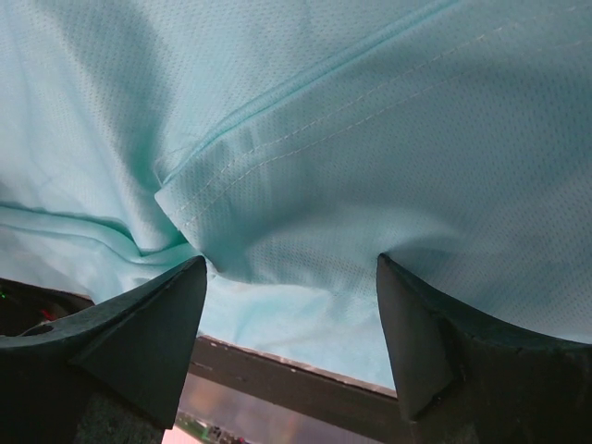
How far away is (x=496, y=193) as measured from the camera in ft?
0.360

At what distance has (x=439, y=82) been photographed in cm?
9.4

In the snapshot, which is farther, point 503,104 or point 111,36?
point 111,36

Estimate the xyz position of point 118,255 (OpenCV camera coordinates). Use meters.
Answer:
(-0.108, 0.021, 0.212)

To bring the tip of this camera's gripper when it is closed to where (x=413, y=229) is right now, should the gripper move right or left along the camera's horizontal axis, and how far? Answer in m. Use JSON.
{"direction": "right", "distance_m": 0.045}

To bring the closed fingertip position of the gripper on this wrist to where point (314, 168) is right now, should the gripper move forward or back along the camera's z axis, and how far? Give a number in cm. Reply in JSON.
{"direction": "back", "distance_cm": 2.4}

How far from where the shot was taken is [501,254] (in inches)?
4.83

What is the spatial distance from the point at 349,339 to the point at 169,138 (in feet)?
0.454

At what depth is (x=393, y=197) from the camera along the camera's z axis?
12.3cm

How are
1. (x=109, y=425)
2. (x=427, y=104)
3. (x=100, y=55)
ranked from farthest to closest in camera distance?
(x=100, y=55), (x=427, y=104), (x=109, y=425)

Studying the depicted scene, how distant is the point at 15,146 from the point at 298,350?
19.6cm

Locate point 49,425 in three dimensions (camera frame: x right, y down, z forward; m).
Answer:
(-0.044, 0.036, 0.063)

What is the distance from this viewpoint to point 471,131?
0.330 ft

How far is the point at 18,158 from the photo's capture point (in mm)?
197

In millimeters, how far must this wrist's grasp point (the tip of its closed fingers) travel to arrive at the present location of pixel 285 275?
18

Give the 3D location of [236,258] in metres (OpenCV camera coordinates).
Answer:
(-0.031, 0.017, 0.167)

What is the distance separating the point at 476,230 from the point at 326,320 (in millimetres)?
98

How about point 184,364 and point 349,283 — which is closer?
point 184,364

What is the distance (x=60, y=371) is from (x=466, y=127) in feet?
0.354

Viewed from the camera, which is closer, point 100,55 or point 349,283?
point 100,55

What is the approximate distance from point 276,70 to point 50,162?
14.9 centimetres

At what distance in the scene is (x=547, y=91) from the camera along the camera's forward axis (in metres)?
0.086

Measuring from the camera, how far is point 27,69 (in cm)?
14.0

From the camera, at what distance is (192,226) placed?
155mm

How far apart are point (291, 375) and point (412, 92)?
0.856 feet

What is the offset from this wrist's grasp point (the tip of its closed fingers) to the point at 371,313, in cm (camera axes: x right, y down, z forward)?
(3.8, 2.6, 2.4)

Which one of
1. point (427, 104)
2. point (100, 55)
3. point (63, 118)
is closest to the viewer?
point (427, 104)
